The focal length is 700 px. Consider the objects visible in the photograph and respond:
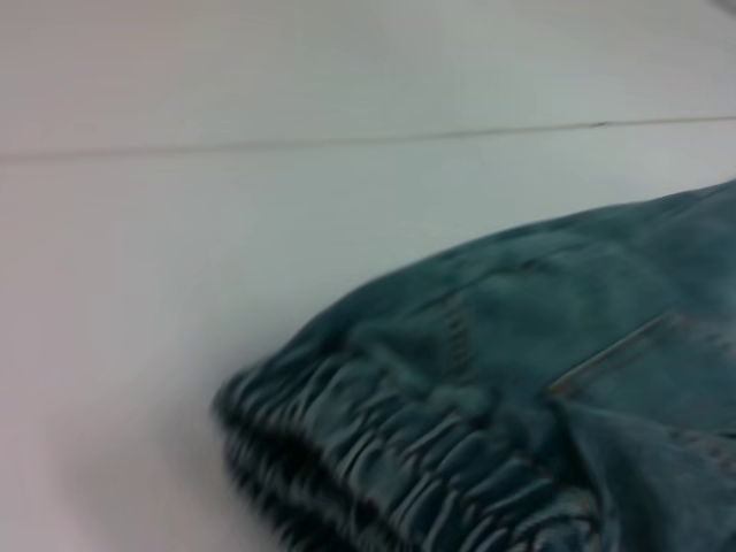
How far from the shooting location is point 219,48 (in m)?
0.46

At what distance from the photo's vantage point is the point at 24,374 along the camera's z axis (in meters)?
0.24

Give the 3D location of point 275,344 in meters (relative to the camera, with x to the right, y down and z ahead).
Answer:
(-0.034, 0.026, 0.281)

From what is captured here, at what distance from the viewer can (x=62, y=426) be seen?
0.23 metres

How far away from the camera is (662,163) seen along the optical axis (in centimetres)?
51.1

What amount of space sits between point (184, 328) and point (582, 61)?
19.35 inches

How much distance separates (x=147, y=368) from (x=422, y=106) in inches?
11.53

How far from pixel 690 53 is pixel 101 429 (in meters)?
0.71

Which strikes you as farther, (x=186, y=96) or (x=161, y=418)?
(x=186, y=96)

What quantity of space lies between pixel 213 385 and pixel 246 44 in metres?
0.29

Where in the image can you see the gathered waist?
(380,461)

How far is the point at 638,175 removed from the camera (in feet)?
1.59

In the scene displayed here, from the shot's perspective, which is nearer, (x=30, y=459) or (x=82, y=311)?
(x=30, y=459)

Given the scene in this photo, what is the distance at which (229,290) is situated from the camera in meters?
0.30

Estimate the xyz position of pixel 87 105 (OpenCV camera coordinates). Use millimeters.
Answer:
(-143, -92, 373)

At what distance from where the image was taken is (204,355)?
268 millimetres

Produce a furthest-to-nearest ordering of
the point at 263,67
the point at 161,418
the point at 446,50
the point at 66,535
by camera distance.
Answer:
the point at 446,50 > the point at 263,67 > the point at 161,418 > the point at 66,535

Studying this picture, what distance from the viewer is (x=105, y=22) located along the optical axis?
17.58 inches
